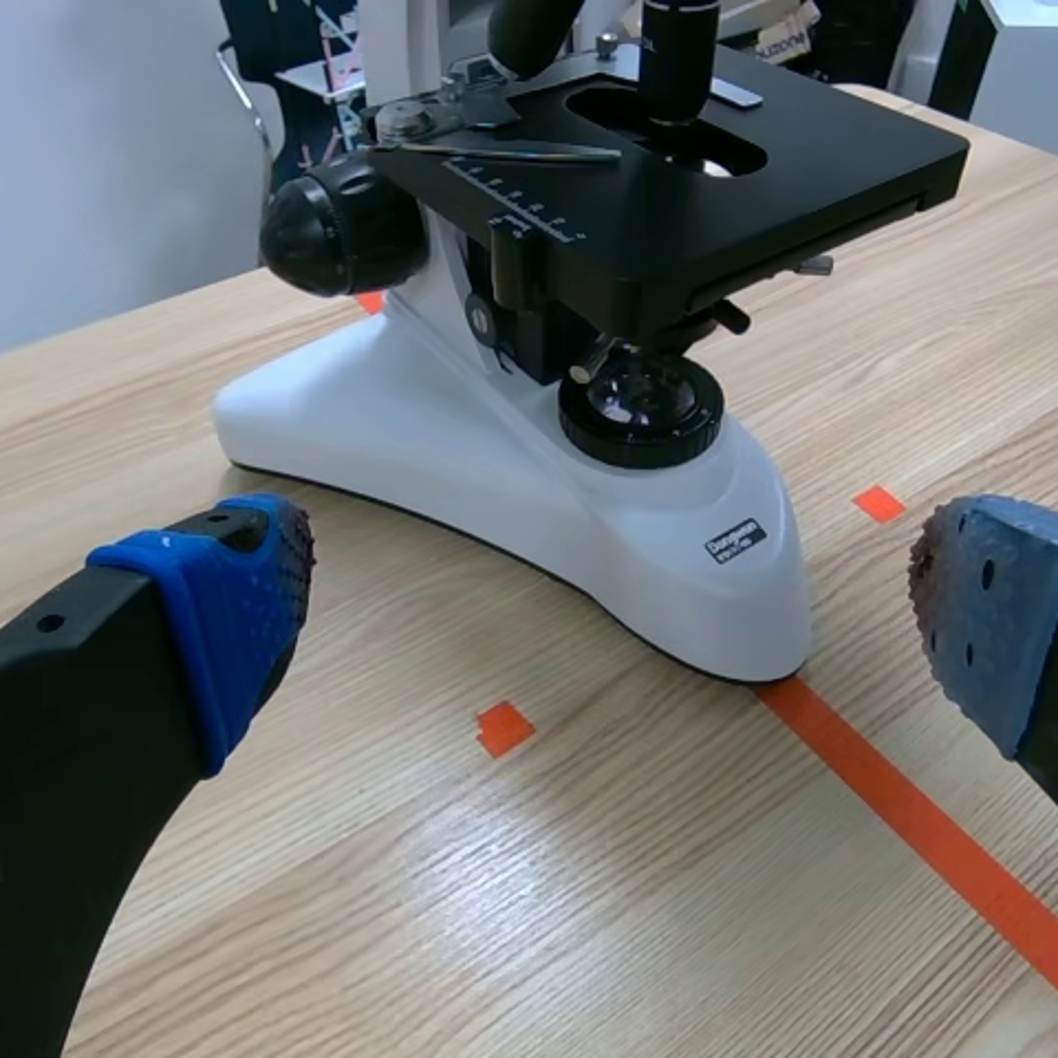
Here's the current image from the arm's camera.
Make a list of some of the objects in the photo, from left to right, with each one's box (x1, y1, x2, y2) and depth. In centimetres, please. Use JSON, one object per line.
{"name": "white and black microscope", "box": [216, 0, 968, 681], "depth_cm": 22.4}
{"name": "orange tape", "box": [478, 701, 536, 758], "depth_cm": 33.6}
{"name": "orange tape", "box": [853, 485, 906, 522], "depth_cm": 41.7}

